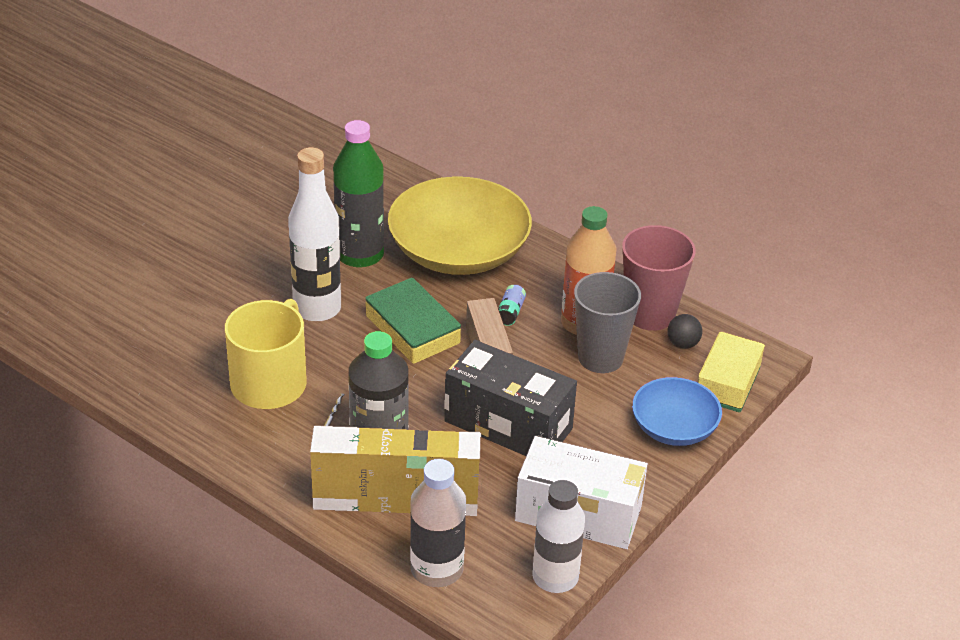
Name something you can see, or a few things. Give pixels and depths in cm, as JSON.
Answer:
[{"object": "cup", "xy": [604, 319], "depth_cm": 195.1}]

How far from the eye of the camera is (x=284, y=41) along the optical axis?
3.784 m

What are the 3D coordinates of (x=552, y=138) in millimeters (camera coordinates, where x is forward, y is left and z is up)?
(3531, -153, 383)

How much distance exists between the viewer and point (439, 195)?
2228mm

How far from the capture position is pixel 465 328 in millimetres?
2075

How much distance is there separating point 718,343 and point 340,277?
19.30 inches

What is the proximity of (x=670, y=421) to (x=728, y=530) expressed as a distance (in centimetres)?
81.3

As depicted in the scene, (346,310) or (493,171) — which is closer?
(346,310)

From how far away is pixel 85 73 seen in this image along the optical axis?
2.476 m

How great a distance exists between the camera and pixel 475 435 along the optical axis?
180.6cm

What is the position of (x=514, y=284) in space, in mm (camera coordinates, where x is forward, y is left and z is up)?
(2142, -44, 45)

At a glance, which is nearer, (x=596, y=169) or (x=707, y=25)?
(x=596, y=169)

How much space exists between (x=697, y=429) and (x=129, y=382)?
0.672 m

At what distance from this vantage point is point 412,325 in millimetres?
2030

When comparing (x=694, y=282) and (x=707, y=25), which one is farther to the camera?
(x=707, y=25)

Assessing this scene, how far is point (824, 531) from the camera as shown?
272.3 centimetres

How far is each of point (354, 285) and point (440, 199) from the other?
0.186m

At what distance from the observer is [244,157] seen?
7.646 feet
